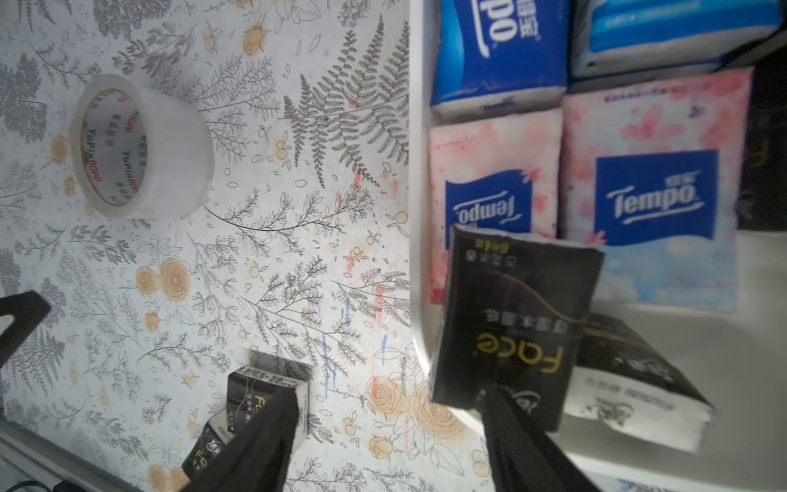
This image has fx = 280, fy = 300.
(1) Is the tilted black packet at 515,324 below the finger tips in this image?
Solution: No.
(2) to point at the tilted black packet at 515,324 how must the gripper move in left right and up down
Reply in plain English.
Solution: 4.0 cm to the right and 2.7 cm up, then it's aligned.
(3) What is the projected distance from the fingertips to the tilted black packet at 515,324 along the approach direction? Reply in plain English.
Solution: 0.6 cm ahead.
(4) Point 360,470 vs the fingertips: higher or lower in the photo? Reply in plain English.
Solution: In the photo, point 360,470 appears lower than the fingertips.
